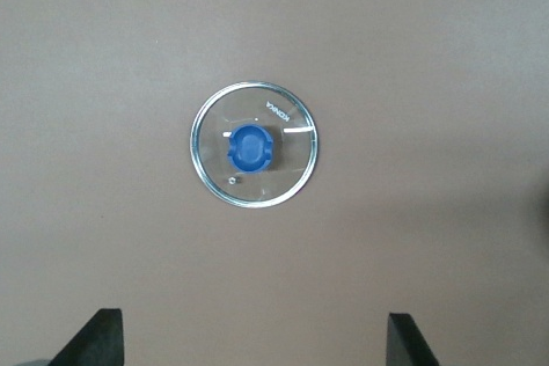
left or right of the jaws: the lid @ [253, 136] left
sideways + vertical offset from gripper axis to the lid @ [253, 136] 2.9cm left, 6.9cm up.
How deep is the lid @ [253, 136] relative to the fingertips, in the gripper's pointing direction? 40.3cm forward.
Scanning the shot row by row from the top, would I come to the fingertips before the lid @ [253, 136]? No.
